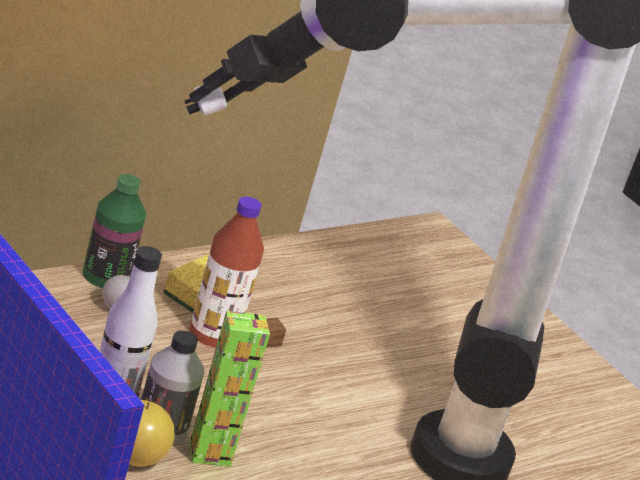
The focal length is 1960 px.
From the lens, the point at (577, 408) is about 268 cm away.
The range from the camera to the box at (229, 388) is 231 cm.
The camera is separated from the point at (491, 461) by 246 cm.
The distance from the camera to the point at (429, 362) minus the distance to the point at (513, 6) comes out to 54 cm.
